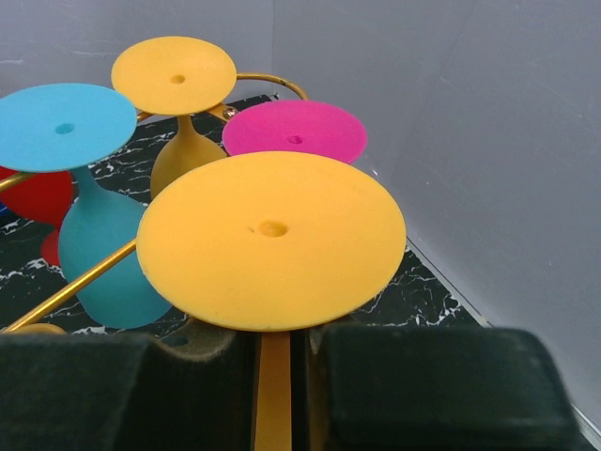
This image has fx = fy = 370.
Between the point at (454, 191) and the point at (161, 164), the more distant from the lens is the point at (454, 191).
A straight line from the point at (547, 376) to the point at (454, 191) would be 21.0 in long.
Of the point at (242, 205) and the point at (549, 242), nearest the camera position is the point at (242, 205).
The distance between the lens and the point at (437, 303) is 21.1 in.
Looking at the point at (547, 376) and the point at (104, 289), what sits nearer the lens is the point at (547, 376).
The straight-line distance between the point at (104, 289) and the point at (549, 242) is 18.4 in.
